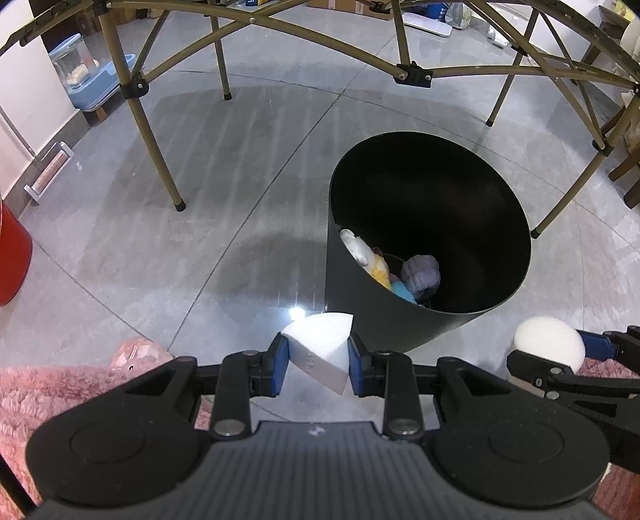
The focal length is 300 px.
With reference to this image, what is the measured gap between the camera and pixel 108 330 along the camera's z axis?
18.55 inches

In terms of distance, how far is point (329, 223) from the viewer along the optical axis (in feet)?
0.852

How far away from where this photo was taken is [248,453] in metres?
0.051

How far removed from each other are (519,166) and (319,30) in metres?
1.058

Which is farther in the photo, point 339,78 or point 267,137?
point 339,78

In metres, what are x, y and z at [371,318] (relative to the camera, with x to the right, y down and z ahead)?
(0.053, 0.051, 0.296)

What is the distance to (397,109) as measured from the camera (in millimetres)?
766

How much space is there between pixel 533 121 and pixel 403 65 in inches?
37.03

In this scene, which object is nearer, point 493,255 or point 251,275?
point 493,255

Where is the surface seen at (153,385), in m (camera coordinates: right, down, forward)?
(-0.052, 0.037, 0.078)

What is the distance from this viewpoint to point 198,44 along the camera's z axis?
10.94 inches

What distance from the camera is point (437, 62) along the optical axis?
966mm

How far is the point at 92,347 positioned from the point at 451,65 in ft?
5.029

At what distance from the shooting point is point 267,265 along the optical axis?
541mm

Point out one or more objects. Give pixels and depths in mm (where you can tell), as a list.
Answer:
- pink shaggy rug (60, 400)
- white foam wedge (320, 348): 134 mm
- cylinder (550, 346): 153 mm
- black round bin (387, 313): 268 mm

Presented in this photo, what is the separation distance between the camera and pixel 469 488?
0.037m

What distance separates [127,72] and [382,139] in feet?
1.212
